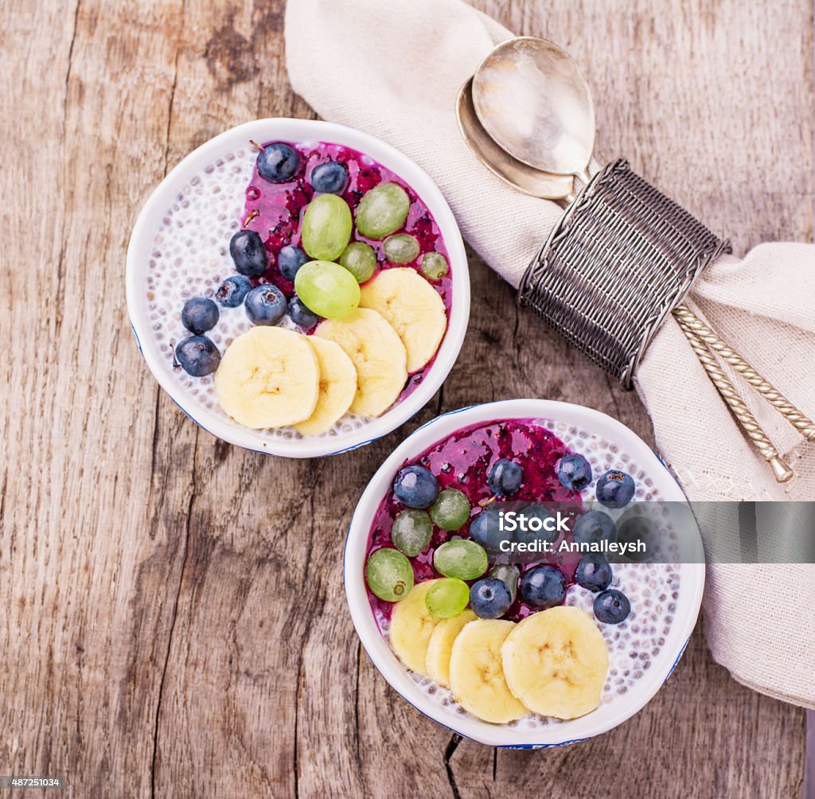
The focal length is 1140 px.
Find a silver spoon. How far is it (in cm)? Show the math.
Pixel: (561, 141)
Endpoints: (489, 53), (792, 473)
Size in the image = √((792 − 489)² + (473 − 53)²) = 518 px
Real size ≈ 16.6 cm
Depth = focal length × real size ÷ size in the image = 1140 × 16.6 ÷ 518 = 36.5 cm
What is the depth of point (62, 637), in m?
0.38
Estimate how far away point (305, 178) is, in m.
0.36
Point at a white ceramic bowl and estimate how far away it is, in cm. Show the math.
Pixel: (403, 676)
Endpoints: (426, 424), (606, 730)
Size in the image = √((606 − 426)² + (730 − 424)²) = 355 px
Real size ≈ 10.7 cm
Depth = focal length × real size ÷ size in the image = 1140 × 10.7 ÷ 355 = 34.4 cm
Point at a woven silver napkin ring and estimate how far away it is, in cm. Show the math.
Pixel: (618, 268)
Endpoints: (574, 343), (660, 193)
Size in the image = √((660 − 574)² + (343 − 193)²) = 173 px
Real size ≈ 5.4 cm
Depth = focal length × real size ÷ size in the image = 1140 × 5.4 ÷ 173 = 35.6 cm
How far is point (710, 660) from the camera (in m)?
0.38
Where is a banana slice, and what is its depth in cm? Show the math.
Pixel: (556, 662)
Endpoints: (544, 610), (570, 718)
Size in the image = √((570 − 544)² + (718 − 610)²) = 111 px
Real size ≈ 3.3 cm
Depth = focal length × real size ÷ size in the image = 1140 × 3.3 ÷ 111 = 33.9 cm
